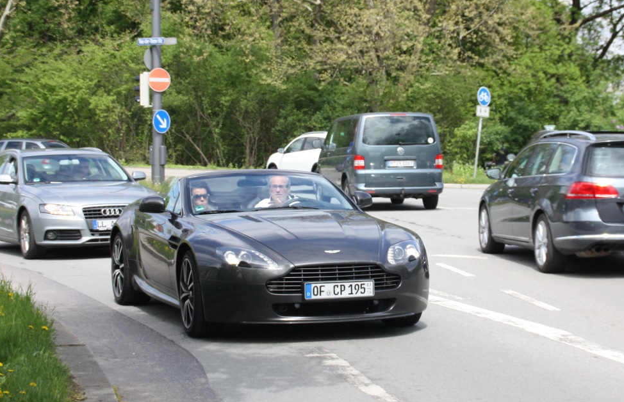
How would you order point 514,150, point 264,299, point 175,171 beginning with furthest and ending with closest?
point 514,150
point 175,171
point 264,299

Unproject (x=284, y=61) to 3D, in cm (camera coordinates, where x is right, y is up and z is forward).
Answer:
(-108, 553, 3894)

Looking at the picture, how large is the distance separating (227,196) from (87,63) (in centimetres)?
3628

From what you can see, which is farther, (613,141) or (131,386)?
(613,141)

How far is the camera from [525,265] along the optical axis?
41.4 ft

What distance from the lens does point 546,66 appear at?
133 feet

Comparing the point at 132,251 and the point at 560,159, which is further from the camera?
the point at 560,159

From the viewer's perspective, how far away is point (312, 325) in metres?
8.39

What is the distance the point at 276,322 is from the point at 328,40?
33273 mm

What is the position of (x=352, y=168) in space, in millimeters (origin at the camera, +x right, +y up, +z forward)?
(876, 697, 21294)

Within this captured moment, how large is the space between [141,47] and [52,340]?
3768 centimetres

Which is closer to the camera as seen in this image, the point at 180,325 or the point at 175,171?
the point at 180,325

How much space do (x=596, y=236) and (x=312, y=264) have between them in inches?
195

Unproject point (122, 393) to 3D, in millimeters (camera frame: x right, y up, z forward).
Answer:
(-1148, -1167, 5986)

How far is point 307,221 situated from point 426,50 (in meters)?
31.8

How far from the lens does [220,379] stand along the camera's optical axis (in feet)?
20.7

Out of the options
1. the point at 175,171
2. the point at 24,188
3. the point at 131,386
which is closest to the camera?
the point at 131,386

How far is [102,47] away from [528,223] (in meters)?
36.2

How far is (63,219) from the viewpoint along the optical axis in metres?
13.5

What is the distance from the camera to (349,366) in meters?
6.65

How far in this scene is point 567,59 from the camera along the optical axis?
4141cm

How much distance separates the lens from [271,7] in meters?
40.0

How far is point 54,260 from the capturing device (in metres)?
13.7
